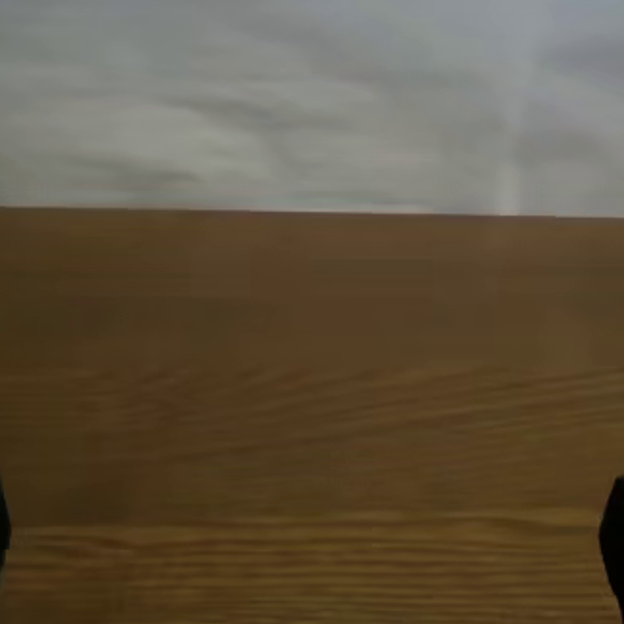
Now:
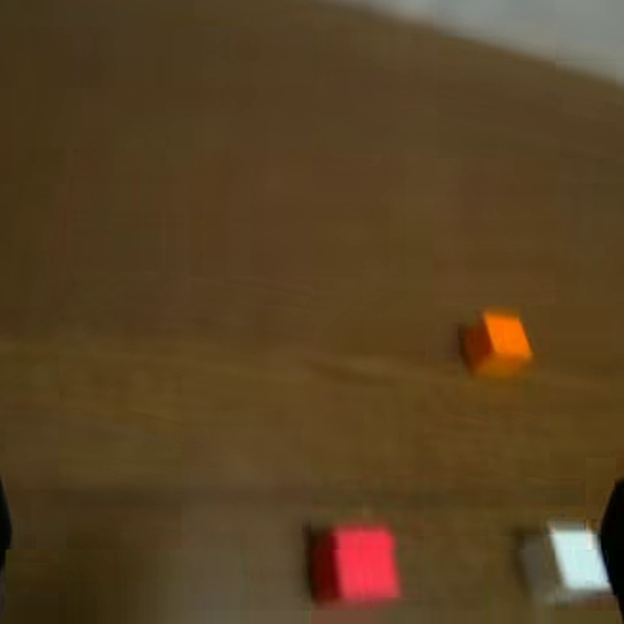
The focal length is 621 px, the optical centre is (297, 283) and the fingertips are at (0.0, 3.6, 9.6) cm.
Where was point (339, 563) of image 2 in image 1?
out of view
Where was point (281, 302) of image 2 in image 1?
[450, 465]
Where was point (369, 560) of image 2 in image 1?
out of view
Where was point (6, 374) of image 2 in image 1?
[191, 560]
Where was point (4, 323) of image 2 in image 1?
[188, 515]
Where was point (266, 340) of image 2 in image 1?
[444, 503]
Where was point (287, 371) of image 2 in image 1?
[473, 530]
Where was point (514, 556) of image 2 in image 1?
out of view
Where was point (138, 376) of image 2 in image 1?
[321, 550]
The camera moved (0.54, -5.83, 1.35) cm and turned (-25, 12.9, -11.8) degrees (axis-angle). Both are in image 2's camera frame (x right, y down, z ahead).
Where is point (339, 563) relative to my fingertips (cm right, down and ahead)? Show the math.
Match in image 1: out of view, so can't triangulate
Depth by eye ≈ 25.5 cm
Right of the camera = (x - centre x) * depth / focal length = (339 - 297) * 25.5 / 621 = 1.7 cm
Down from the camera = (y - centre y) * depth / focal length = (563 - 283) * 25.5 / 621 = 11.5 cm
From the fingertips = (right, down, depth) - fingertips = (1.7, 11.5, 25.5) - (0.0, 3.6, 9.6) = (1.7, 7.9, 15.9) cm
Would closing now pinch that exact spot? no
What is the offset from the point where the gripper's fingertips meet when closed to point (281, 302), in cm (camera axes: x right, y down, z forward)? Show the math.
Match in image 1: (450, 465)
Lens distortion: small
With the camera's turn undone = (450, 465) rotated by (25, -12.9, 11.8) degrees = (293, 200)
Parallax in y = 200 - 302 = -102 px
Pixels from centre = 200 - 283 = -83 px
Depth = (focal length * move down - pixels from centre * move ahead) / parallax = (621 * (-5.83) - (-83) * 1.35) / (-102) = (-3620.43 - (-112.05)) / (-102) = -3508.38 / (-102) = 34.4 cm
Right of the camera = (x - centre x) * depth / focal length = (281 - 297) * 34.4 / 621 = -0.9 cm
Down from the camera = (y - centre y) * depth / focal length = (302 - 283) * 34.4 / 621 = 1.1 cm
From the fingertips = (right, down, depth) - fingertips = (-0.9, 1.1, 34.4) - (0.0, 3.6, 9.6) = (-0.9, -2.5, 24.8) cm
Would closing now pinch that exact spot? no
